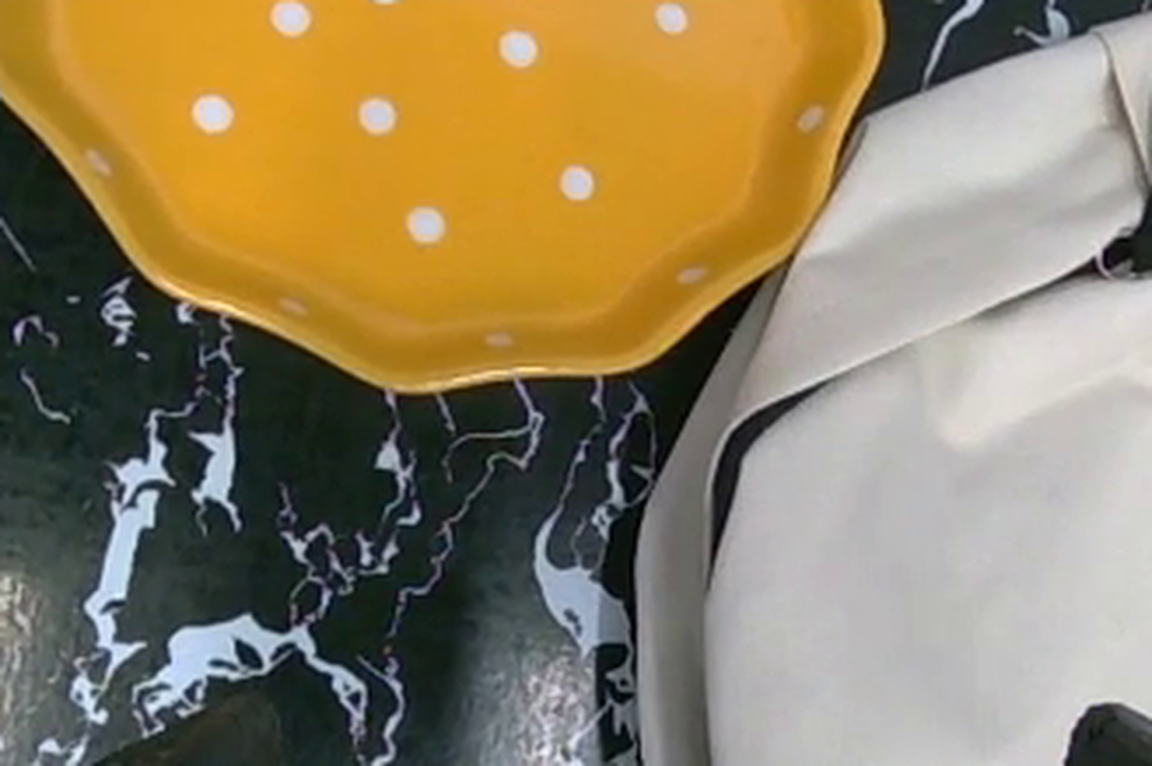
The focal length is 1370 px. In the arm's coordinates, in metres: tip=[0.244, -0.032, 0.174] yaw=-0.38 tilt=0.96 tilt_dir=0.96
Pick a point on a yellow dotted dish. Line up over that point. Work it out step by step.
Yellow dotted dish: at (421, 12)
Where the gripper would land: (446, 674)
Gap right in the image ≈ -0.010 m
Gap up in the image ≈ 0.147 m
Image right, in the arm's axes = (cos(yaw), sin(yaw)) = (cos(-0.38), sin(-0.38)) = (0.929, -0.371)
Image up, in the arm's axes = (-sin(yaw), cos(yaw)) = (0.371, 0.929)
Move = gap right · image right + gap up · image up = -0.010 · (0.929, -0.371) + 0.147 · (0.371, 0.929) = (0.045, 0.140) m
New position = tip + move = (0.244, -0.032) + (0.045, 0.140) = (0.289, 0.108) m
Distance to move = √(0.045² + 0.140²) = 0.147 m
Already lined up (within 0.02 m)? 0.147 ≥ 0.02, so no
